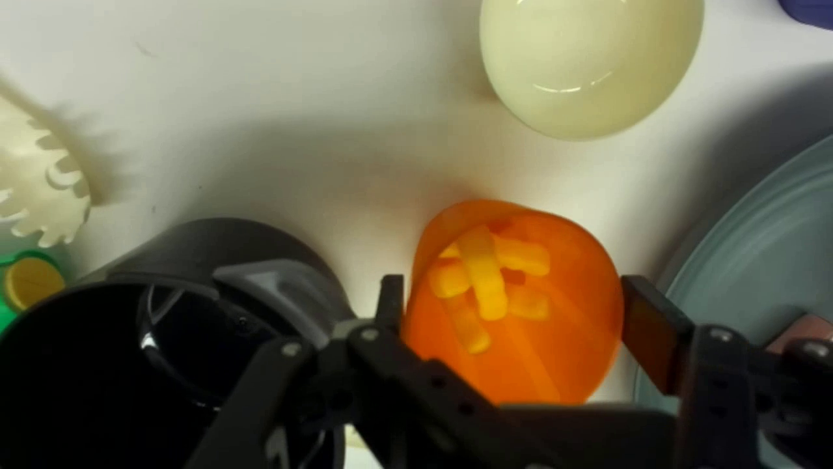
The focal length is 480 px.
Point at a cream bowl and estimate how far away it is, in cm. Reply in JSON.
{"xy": [589, 72], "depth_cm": 19.2}
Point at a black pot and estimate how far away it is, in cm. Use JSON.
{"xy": [220, 243], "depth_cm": 17.9}
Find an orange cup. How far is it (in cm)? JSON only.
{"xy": [559, 352], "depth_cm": 16.7}
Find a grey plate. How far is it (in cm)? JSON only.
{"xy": [736, 274], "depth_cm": 24.1}
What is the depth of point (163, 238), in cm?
19.2
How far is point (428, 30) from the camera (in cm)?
19.7
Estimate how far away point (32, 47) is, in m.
0.19
